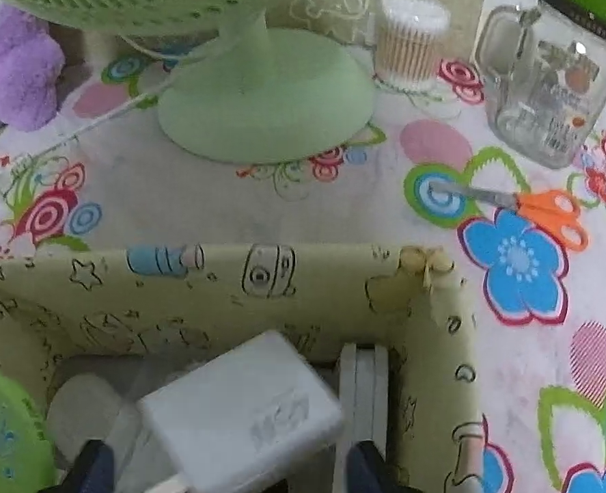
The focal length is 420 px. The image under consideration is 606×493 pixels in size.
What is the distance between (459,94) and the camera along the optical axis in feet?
1.13

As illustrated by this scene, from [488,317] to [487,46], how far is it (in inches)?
8.56

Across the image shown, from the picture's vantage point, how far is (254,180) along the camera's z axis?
0.928 ft

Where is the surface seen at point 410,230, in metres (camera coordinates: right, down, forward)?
(0.068, -0.012, 0.262)

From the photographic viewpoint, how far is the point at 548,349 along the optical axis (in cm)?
22.0

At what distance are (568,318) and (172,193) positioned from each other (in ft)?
0.90

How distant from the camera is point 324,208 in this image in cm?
26.9

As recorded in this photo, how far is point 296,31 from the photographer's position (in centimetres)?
35.6

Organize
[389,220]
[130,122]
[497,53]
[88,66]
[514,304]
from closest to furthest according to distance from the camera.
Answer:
[514,304], [389,220], [497,53], [130,122], [88,66]

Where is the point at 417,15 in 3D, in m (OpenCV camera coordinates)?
(0.095, -0.184, 0.287)

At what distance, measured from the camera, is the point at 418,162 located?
294 millimetres

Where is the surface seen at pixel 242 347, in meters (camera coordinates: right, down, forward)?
(-0.021, 0.036, 0.145)

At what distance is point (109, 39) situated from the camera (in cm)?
37.7

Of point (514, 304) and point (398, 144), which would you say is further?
point (398, 144)

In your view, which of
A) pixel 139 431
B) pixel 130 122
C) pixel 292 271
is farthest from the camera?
pixel 130 122

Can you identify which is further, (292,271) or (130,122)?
(130,122)

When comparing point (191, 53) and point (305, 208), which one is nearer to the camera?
point (305, 208)

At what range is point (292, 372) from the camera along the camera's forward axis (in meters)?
0.14

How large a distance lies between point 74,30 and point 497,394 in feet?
1.59

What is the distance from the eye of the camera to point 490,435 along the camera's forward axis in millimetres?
194

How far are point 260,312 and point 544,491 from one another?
0.611ft

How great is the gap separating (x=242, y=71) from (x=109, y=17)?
13.4cm

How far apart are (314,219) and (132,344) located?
137 millimetres
